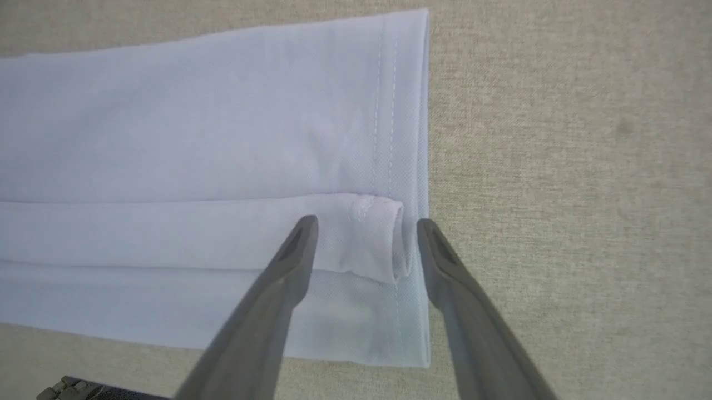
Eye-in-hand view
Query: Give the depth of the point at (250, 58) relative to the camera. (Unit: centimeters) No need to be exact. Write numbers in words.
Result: twelve centimetres
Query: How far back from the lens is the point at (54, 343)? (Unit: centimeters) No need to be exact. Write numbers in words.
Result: fifteen centimetres
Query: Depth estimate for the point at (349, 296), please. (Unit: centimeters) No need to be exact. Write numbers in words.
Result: twelve centimetres
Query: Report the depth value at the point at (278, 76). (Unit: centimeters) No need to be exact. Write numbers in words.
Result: twelve centimetres
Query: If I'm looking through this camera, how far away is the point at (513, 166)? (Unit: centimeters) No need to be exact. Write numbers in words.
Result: twelve centimetres
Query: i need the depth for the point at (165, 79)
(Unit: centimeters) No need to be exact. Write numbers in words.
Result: thirteen centimetres
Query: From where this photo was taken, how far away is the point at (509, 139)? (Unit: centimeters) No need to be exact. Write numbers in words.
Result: twelve centimetres
